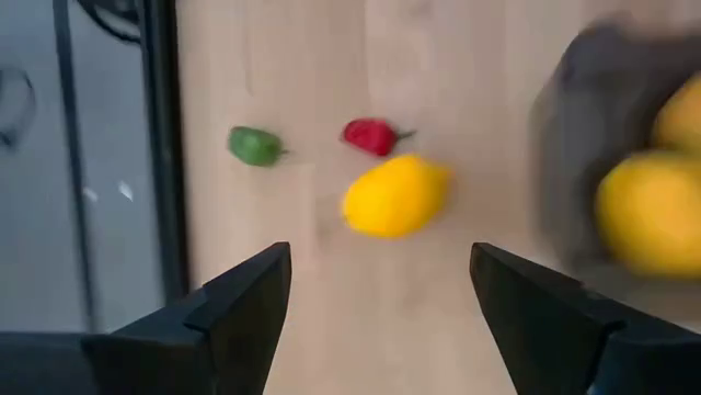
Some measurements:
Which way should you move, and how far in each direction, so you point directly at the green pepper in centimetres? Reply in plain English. Jog 8.1 cm to the left and 0.7 cm up.
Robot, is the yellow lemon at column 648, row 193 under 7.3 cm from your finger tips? no
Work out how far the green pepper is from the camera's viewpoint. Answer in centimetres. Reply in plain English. Maybe 25.3 cm.
